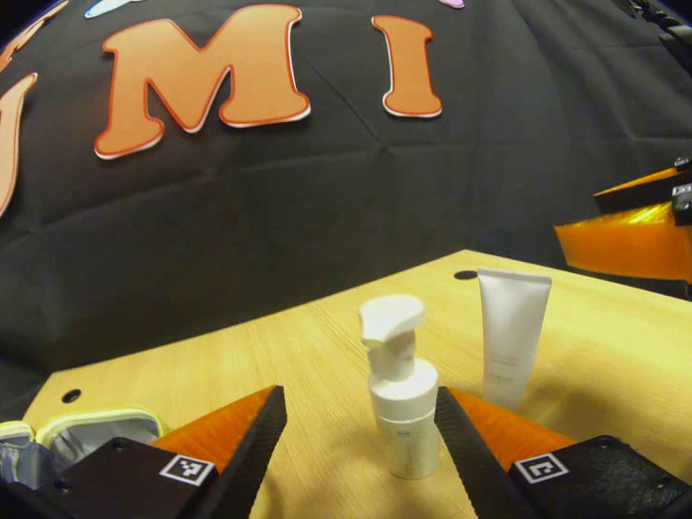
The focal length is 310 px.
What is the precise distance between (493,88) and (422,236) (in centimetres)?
53.5

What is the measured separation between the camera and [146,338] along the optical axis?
498mm

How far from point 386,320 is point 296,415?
265 millimetres

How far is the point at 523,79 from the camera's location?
606 millimetres

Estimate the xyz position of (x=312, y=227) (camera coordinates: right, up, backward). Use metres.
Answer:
(-0.067, 0.073, -0.594)

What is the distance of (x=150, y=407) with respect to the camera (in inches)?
13.57

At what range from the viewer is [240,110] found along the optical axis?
45.5cm

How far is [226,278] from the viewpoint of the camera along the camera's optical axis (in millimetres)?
550

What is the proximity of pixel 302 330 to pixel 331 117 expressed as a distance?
0.47 metres

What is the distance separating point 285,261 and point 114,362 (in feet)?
1.50

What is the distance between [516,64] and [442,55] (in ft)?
0.80

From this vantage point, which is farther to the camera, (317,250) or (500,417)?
(317,250)

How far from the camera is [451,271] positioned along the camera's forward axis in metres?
0.69

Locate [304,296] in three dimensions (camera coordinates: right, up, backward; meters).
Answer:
(-0.088, -0.089, -0.635)

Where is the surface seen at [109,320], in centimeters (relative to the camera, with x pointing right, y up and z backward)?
(-46.4, -12.7, -44.5)

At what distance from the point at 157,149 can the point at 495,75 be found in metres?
0.85

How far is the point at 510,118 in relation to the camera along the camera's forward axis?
66.9 cm

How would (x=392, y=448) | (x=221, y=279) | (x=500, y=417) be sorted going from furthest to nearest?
1. (x=221, y=279)
2. (x=392, y=448)
3. (x=500, y=417)

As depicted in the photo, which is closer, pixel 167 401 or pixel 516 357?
pixel 516 357

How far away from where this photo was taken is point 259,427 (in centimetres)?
10.1

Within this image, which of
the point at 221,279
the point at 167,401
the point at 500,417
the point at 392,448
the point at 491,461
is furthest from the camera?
the point at 221,279

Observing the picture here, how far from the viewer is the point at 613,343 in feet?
0.98

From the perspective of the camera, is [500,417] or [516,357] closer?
[500,417]
